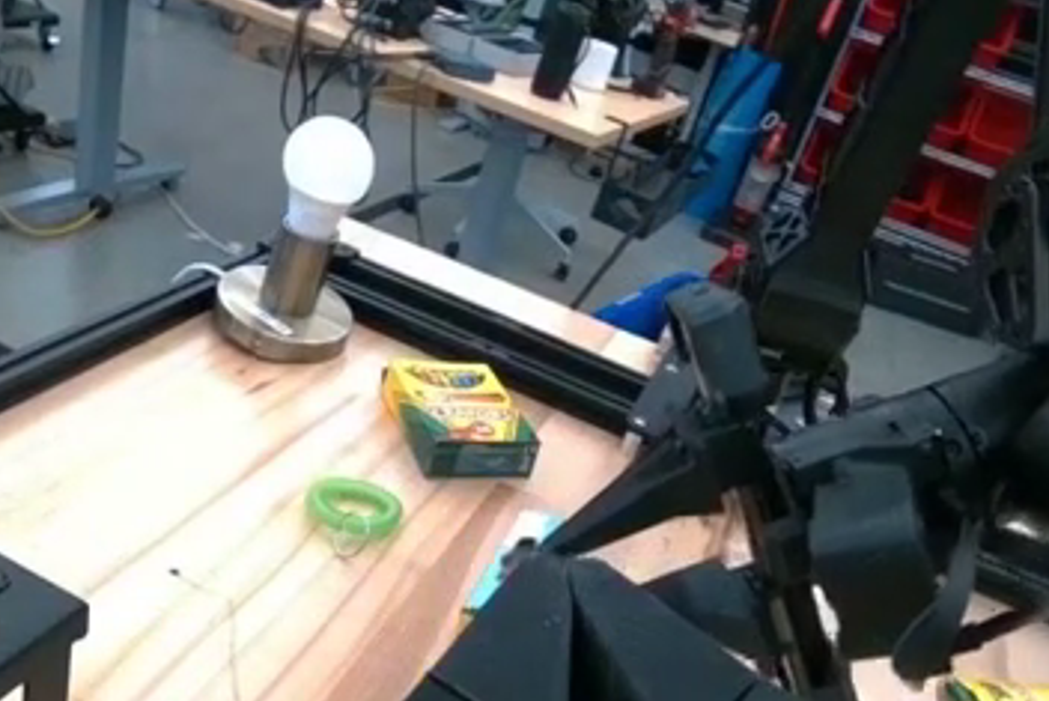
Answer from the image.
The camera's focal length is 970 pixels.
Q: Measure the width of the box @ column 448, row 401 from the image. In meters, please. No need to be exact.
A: Around 0.08m.
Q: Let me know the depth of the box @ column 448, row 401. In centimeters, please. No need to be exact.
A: Around 61cm.
